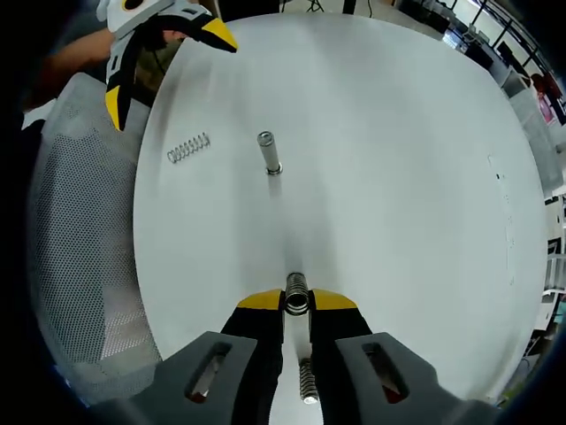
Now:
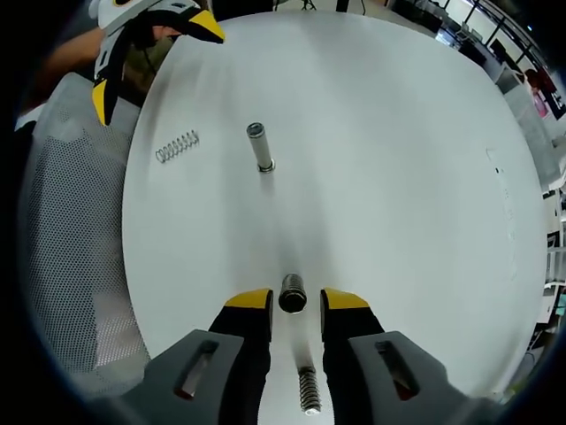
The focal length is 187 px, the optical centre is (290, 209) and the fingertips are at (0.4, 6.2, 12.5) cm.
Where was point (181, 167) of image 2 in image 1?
[193, 168]
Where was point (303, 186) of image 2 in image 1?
[309, 189]
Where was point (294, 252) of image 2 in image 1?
[300, 253]
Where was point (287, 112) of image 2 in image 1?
[295, 115]
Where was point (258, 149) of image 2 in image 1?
[267, 155]
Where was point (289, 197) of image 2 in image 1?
[296, 200]
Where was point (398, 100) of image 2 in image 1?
[403, 104]
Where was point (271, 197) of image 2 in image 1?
[278, 200]
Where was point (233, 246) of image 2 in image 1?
[242, 247]
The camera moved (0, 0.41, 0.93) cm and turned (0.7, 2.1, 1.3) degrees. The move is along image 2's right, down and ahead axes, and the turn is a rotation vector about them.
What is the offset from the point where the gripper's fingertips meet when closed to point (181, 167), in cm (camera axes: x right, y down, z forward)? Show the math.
Match in image 1: (193, 168)
Lens distortion: too large to triangulate
Estimated depth ≈ 17.1 cm
Right of the camera ≈ -11.5 cm
Down from the camera ≈ -4.4 cm
Offset = (right, down, depth) - fingertips = (-11.5, -4.4, 17.1) - (0.4, 6.2, 12.5) = (-11.9, -10.6, 4.6) cm
Is that point where the fingertips would close? no
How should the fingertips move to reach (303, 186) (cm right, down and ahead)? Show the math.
Match in image 1: (309, 189)
Lens distortion: small
Corrected for the turn = (309, 189) rotated by (-0.7, -2.1, -1.3) degrees = (302, 191)
Shift in y = 191 - 186 = 5 px, too small to triangulate
Estimated depth ≈ 16.5 cm
Right of the camera = (x - centre x) × depth / focal length = (303 - 290) × 16.5 / 187 = 1.1 cm
Down from the camera = (y - centre y) × depth / focal length = (186 - 209) × 16.5 / 187 = -2.0 cm
Offset = (right, down, depth) - fingertips = (1.1, -2.0, 16.5) - (0.4, 6.2, 12.5) = (0.7, -8.2, 4.0) cm
Is that point where the fingertips would close? no
